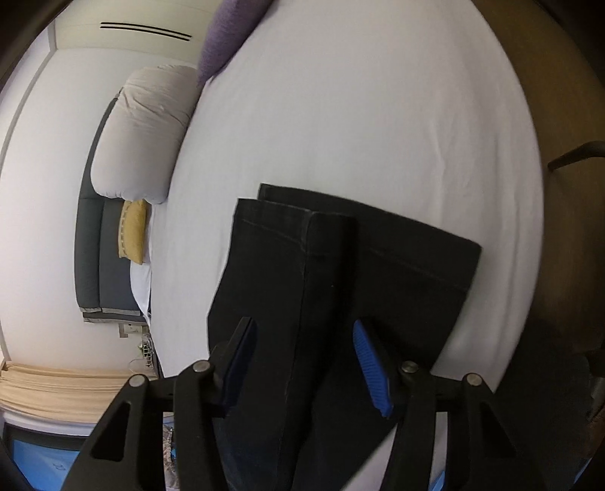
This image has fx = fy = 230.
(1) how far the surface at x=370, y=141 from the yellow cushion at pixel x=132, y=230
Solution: 138.0 cm
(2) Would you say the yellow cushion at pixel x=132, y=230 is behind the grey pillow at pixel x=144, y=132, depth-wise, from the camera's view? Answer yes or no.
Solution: yes
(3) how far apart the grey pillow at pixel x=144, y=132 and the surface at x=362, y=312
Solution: 86.6 cm
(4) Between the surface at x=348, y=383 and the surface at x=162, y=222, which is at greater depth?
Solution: the surface at x=162, y=222
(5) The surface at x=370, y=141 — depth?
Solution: 14.2 cm
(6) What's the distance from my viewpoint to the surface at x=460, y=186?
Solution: 9.8 cm
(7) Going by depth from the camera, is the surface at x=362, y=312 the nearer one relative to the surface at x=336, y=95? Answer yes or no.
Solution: yes
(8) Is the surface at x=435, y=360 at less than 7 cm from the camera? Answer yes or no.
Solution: no
